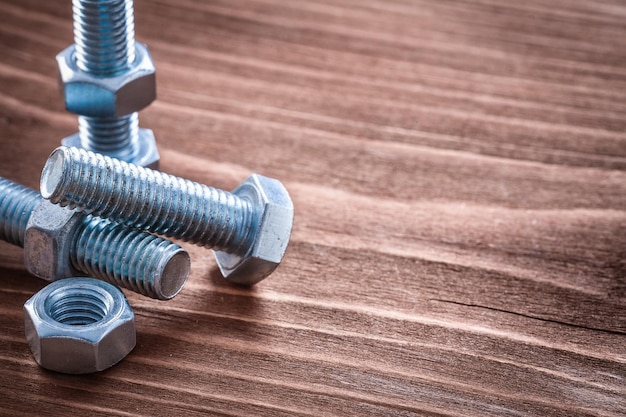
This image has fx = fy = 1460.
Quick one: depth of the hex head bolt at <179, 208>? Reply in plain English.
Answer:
The camera sees the hex head bolt at <179, 208> at a depth of 269 millimeters.
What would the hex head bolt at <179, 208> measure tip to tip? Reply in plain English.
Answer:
The estimate for the length of the hex head bolt at <179, 208> is 47 millimeters.
